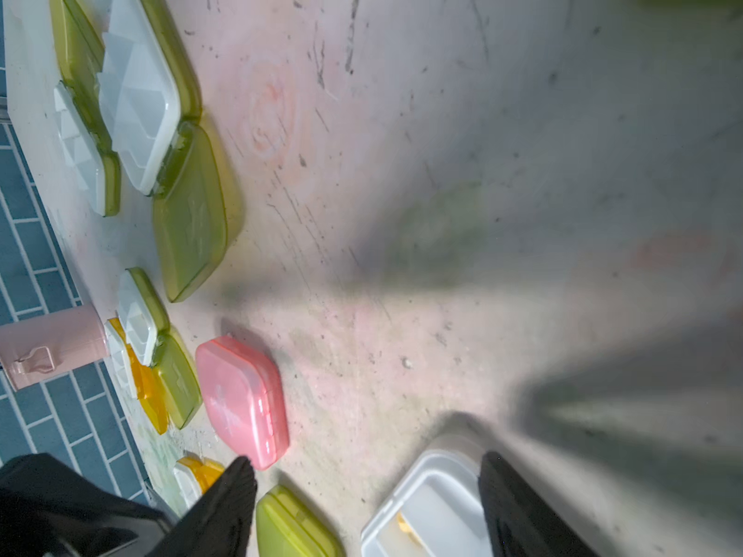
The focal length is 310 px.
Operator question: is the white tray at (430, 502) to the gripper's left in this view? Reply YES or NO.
NO
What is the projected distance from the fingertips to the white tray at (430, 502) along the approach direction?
0.011 m
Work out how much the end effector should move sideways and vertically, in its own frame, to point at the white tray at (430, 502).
right 0.027 m / down 0.035 m
